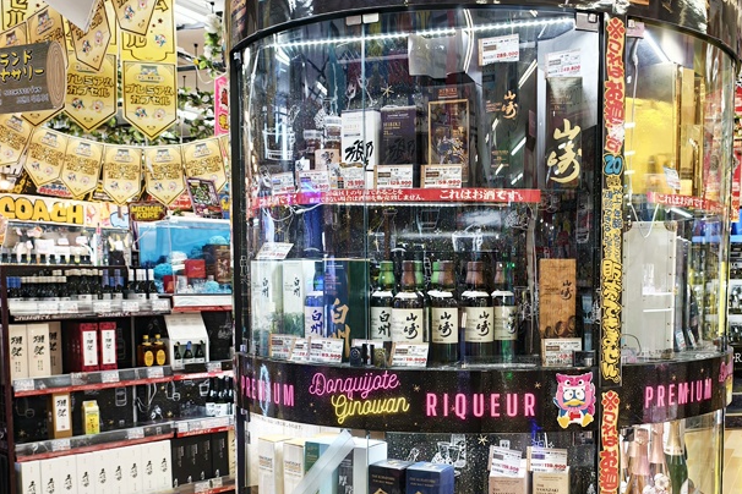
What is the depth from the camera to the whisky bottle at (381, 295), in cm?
237.4
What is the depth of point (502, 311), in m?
2.275
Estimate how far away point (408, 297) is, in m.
2.140
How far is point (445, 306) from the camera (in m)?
2.263
